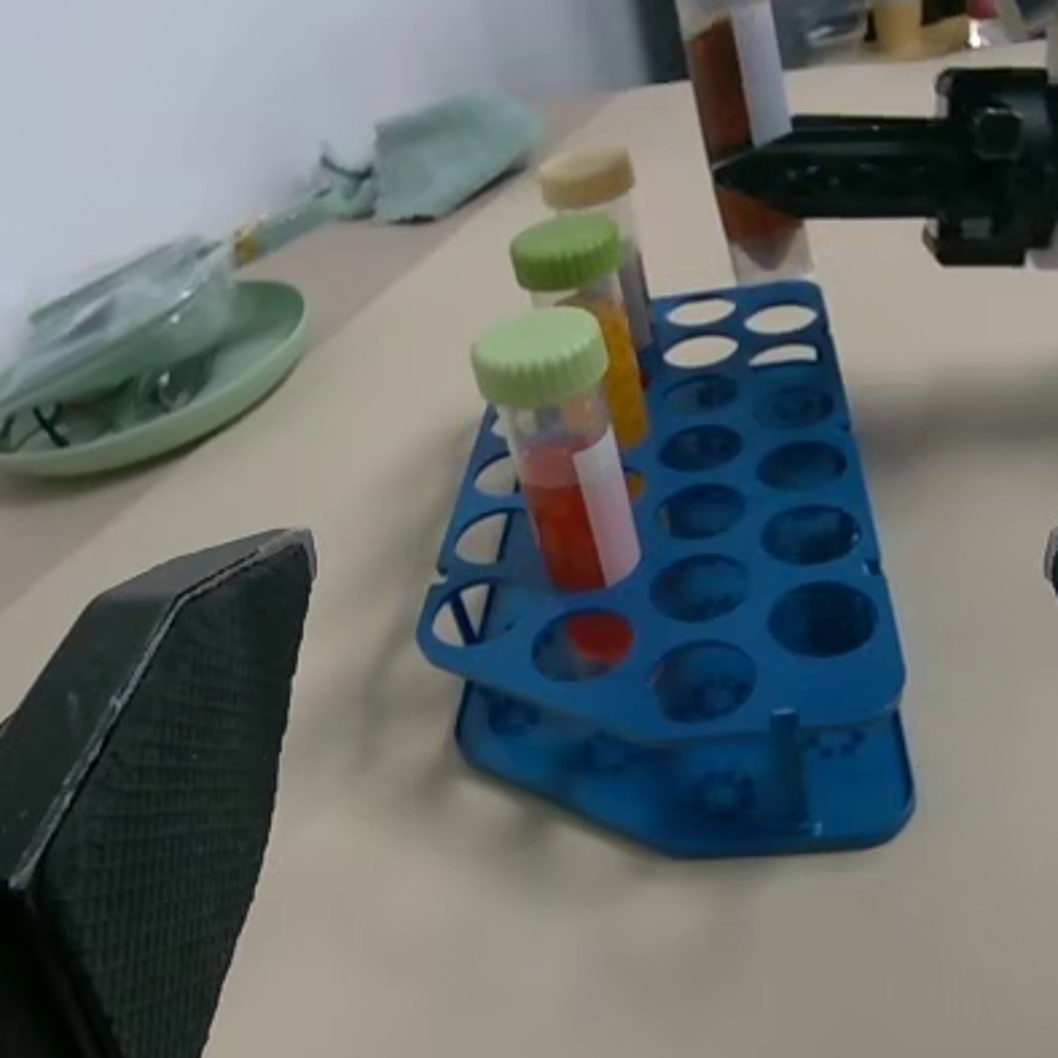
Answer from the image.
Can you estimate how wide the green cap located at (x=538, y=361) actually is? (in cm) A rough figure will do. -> 3 centimeters
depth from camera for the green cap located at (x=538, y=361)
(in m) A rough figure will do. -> 0.26 meters
